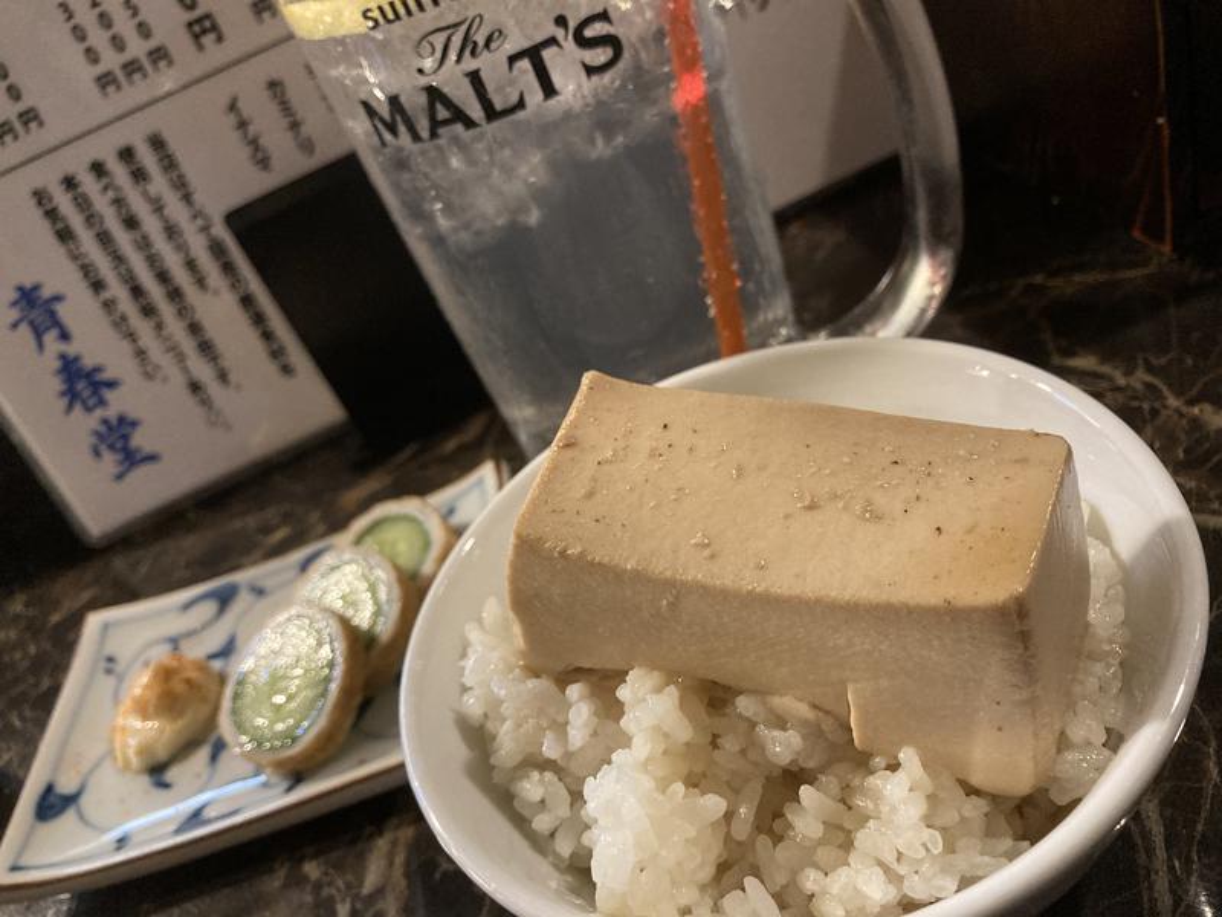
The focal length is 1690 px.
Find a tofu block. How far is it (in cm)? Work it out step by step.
Location: (816, 566)
Opposite edges: (527, 502), (1082, 630)
Span in the image = √((1082 − 527)² + (630 − 502)²) = 570 px
Real span ≈ 9.0 cm
Distance from the camera = focal length × real span ÷ span in the image = 1690 × 9.0 ÷ 570 = 26.7 cm
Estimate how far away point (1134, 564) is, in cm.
27.8
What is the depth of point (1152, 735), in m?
0.250
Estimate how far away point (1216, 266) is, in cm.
38.8
